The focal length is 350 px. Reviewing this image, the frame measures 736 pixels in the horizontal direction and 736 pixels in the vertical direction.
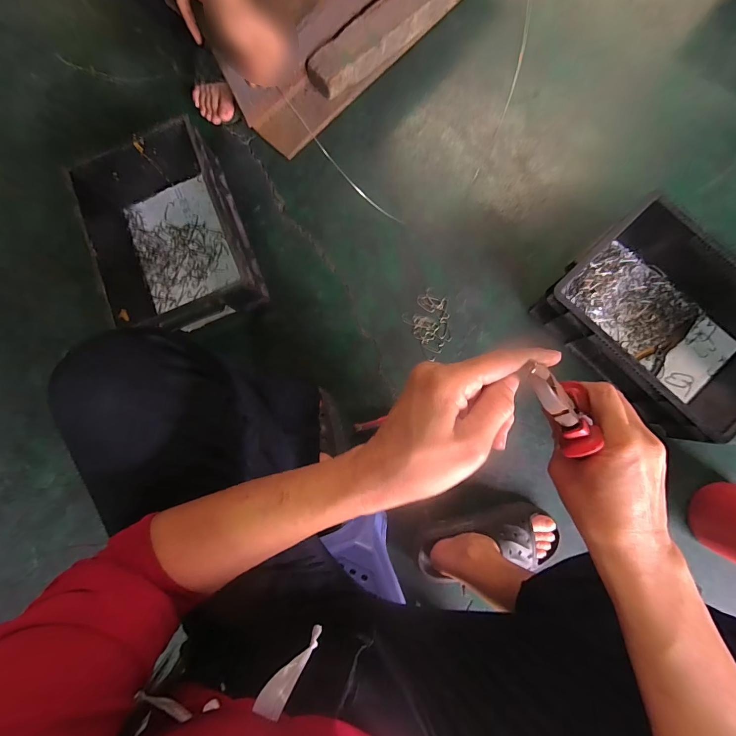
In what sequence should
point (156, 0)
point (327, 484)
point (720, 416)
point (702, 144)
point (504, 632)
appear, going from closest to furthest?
point (327, 484) < point (504, 632) < point (156, 0) < point (720, 416) < point (702, 144)

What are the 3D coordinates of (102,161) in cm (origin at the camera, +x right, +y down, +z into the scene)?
(-50.7, -39.4, 67.2)

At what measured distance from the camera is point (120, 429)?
0.872ft

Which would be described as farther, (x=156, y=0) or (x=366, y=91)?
(x=366, y=91)

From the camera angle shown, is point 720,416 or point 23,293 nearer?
point 720,416

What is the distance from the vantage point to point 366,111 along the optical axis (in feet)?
2.48

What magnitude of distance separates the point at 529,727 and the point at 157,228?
3.126ft

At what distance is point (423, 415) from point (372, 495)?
55 millimetres

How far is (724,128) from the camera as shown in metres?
0.69

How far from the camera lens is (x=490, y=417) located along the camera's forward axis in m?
0.20

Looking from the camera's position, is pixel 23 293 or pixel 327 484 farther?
pixel 23 293

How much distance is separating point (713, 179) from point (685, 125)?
11.7cm

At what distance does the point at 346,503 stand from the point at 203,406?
0.527 feet

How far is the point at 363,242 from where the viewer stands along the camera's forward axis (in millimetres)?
702

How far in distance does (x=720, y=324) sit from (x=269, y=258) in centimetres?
84.2

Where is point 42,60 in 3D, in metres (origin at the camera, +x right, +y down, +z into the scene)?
(-0.736, -0.695, 0.797)

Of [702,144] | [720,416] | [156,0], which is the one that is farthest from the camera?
[702,144]

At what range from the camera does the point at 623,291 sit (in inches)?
26.03

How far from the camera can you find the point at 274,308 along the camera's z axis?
0.67 metres

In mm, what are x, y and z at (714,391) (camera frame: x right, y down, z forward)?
(623, 43, 633)

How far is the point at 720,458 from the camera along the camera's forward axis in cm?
64.1

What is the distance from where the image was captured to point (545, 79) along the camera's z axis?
0.72 m

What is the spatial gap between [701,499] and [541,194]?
62.7 centimetres
